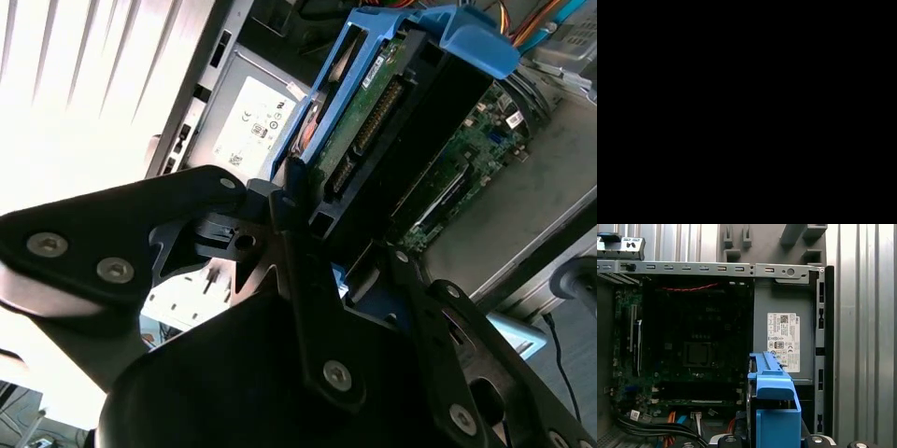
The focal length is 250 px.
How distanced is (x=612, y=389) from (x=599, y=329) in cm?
11.1

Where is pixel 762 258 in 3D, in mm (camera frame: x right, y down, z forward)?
(30, -151, 470)

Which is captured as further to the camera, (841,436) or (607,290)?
(841,436)

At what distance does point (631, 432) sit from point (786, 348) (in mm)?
273

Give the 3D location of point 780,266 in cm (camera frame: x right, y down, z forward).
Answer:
(4.3, -8.8, 30.5)

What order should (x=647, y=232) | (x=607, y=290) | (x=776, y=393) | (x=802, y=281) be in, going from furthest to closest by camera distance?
1. (x=647, y=232)
2. (x=607, y=290)
3. (x=802, y=281)
4. (x=776, y=393)

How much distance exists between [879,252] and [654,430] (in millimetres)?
529

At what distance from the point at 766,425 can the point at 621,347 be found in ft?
1.371

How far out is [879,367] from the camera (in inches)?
18.98

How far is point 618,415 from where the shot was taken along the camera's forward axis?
399mm

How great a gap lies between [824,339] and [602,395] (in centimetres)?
38.2

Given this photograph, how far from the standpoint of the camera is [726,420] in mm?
448

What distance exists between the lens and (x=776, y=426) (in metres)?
0.110

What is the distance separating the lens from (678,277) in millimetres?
316

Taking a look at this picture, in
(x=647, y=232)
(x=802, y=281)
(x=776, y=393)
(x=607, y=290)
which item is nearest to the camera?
(x=776, y=393)

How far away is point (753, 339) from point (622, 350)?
0.271 m

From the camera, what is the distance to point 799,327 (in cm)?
31.9

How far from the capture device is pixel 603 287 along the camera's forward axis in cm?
42.1

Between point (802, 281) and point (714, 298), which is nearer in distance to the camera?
point (802, 281)

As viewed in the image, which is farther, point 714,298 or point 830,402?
point 714,298

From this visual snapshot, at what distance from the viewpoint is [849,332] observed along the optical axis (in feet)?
1.578

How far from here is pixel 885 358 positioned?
48.2 cm

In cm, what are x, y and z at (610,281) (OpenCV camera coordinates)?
(-23.8, -9.6, 43.0)
